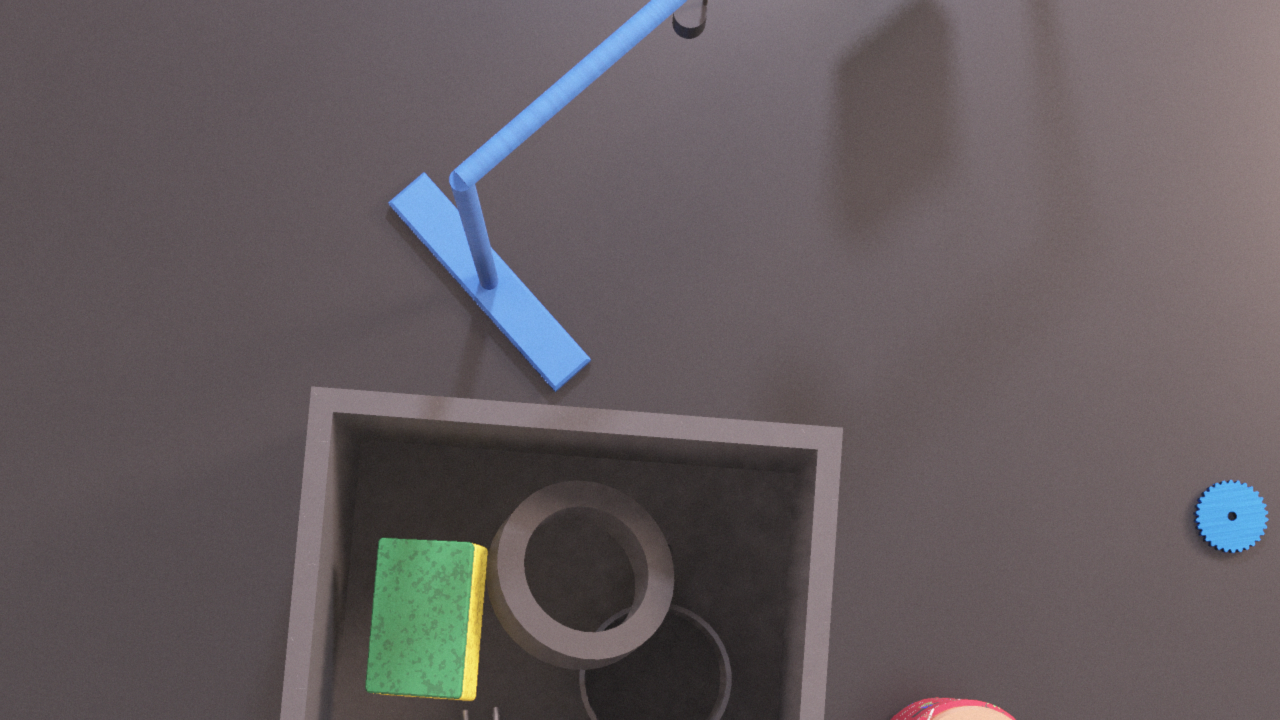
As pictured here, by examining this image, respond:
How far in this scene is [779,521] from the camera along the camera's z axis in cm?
154.5

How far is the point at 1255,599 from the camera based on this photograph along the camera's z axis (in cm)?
154.7

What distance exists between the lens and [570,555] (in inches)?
60.63

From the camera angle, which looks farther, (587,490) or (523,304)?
(523,304)

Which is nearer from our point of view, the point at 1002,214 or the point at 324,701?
the point at 324,701

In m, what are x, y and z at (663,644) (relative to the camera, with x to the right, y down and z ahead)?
(0.015, 0.177, 1.530)

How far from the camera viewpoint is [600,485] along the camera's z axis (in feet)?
4.754

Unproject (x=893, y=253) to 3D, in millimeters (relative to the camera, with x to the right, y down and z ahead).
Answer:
(162, -68, 1571)

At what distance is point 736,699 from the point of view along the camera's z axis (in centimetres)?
153.1

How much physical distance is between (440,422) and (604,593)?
7.95 inches

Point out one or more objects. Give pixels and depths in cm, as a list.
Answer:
- sponge (426, 619): 140.7 cm
- gear (1242, 512): 154.6 cm

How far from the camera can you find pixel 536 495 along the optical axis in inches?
56.42

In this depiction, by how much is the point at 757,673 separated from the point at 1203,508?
0.981 feet

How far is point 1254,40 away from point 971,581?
397 millimetres

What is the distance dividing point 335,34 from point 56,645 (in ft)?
1.393

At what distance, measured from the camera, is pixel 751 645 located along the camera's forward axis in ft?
5.036

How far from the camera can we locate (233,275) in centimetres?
156.2

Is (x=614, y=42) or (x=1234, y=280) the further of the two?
(x=1234, y=280)
